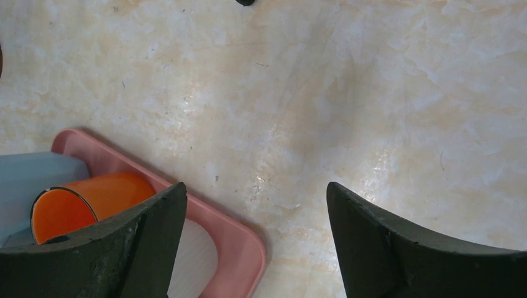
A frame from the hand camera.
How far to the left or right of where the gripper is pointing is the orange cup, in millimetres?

left: 145 mm

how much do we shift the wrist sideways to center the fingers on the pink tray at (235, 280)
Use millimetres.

left: 29 mm

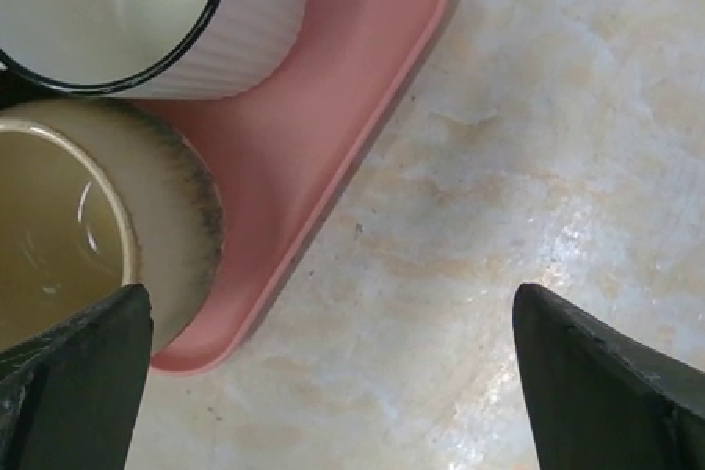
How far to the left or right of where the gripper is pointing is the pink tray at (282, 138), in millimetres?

left: 24 mm

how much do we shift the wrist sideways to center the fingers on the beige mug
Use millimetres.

left: 108 mm

